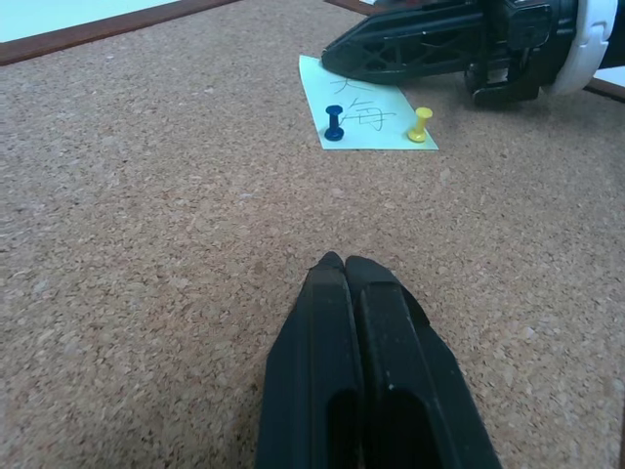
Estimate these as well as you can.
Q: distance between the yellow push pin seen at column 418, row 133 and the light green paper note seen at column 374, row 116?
Around 2.3 centimetres.
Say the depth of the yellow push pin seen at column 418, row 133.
Around 16.5 centimetres.
